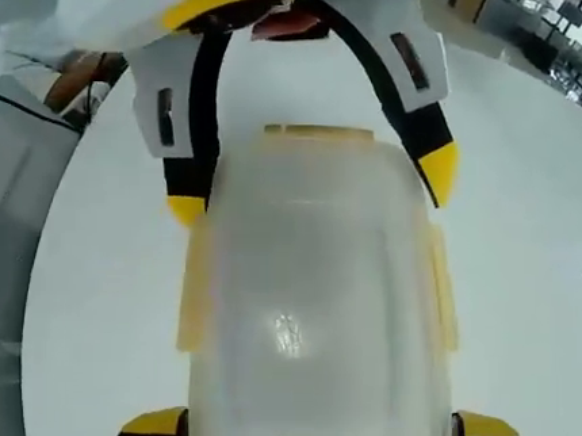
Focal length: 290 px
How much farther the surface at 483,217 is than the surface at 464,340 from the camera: 5.4 centimeters.
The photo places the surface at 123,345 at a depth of 16.3 centimeters.
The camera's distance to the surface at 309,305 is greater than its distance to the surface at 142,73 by 5.4 centimeters.
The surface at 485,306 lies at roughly 17.4 centimeters from the camera.
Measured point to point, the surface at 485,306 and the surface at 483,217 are 8.5 centimeters apart.
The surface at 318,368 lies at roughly 12.8 centimeters from the camera.
